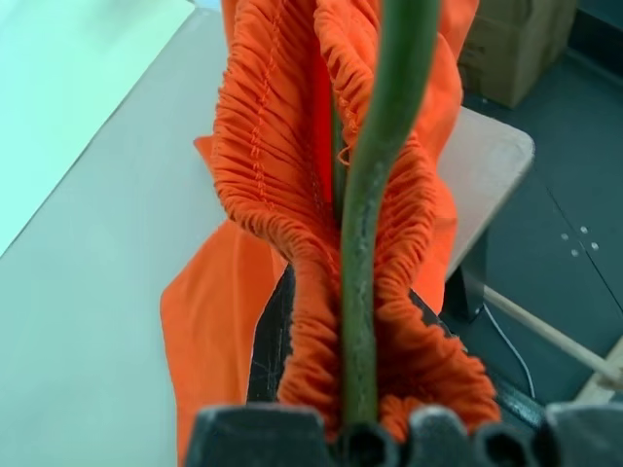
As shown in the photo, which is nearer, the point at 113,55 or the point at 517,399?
the point at 113,55

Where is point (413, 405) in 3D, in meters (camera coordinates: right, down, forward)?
(0.023, 0.038, 0.083)

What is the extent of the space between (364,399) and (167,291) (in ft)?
0.845

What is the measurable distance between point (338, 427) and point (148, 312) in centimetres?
29.3

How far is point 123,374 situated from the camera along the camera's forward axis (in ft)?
1.046

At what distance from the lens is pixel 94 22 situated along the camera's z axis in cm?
55.8

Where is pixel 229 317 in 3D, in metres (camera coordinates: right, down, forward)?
(-0.054, 0.059, 0.266)

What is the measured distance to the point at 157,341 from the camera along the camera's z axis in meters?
0.319

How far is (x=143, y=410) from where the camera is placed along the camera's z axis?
30.0 centimetres

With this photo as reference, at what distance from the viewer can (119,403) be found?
0.309m

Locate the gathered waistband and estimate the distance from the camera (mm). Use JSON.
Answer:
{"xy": [263, 176], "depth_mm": 113}

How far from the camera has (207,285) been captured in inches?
11.23

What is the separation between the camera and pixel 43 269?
402 millimetres

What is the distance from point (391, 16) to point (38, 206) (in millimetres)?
494

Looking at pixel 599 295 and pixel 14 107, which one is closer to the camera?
pixel 14 107

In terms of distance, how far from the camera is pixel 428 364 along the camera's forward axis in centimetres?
8.5

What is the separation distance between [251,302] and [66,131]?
15.31 inches

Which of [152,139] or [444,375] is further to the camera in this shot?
[152,139]
